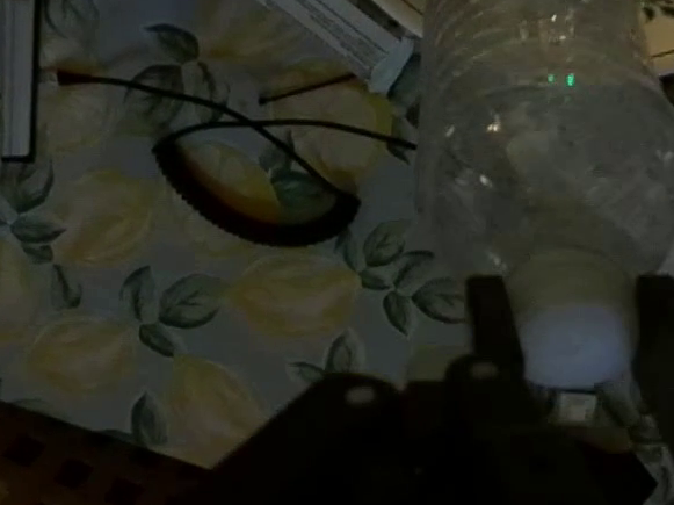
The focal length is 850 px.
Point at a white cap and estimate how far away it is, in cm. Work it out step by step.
Location: (574, 350)
Edge pixels: (570, 251), (570, 389)
Size in pixels = 389 - 251 = 138 px
Real size ≈ 2.7 cm
Depth = focal length * real size / size in pixels = 850 * 2.7 / 138 = 16.6 cm
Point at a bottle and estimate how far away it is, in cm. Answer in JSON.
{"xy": [550, 131], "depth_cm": 18.2}
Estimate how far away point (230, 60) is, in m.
0.53
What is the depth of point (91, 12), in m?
0.53
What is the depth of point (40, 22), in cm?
52.9
